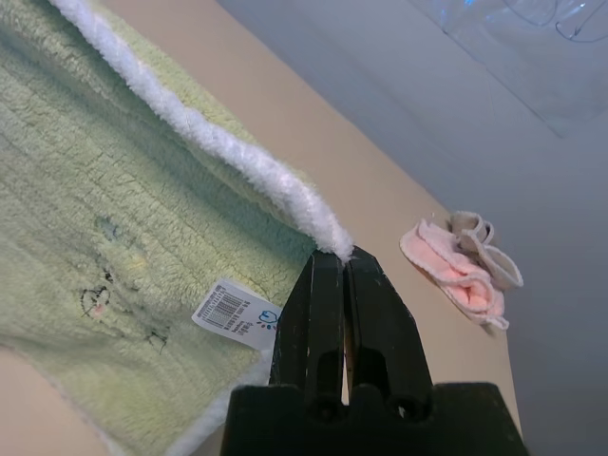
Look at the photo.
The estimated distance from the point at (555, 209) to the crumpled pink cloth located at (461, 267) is 78.2 centimetres.
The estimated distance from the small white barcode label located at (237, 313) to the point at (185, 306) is 2.3 centimetres.
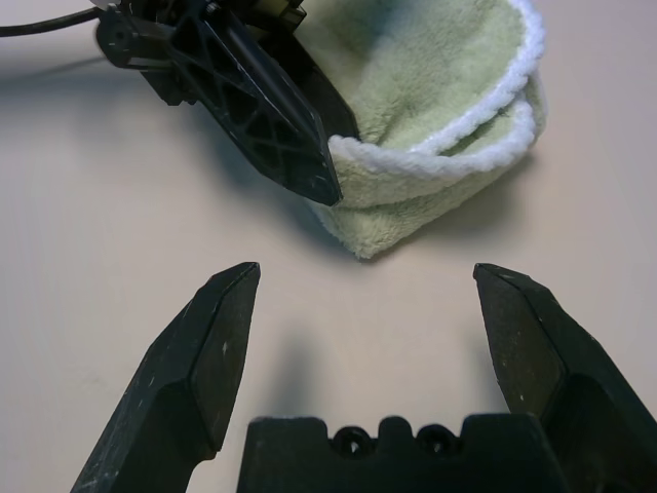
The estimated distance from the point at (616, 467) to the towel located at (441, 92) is 15.2 centimetres.
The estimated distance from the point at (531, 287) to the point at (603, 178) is 15.3 centimetres.
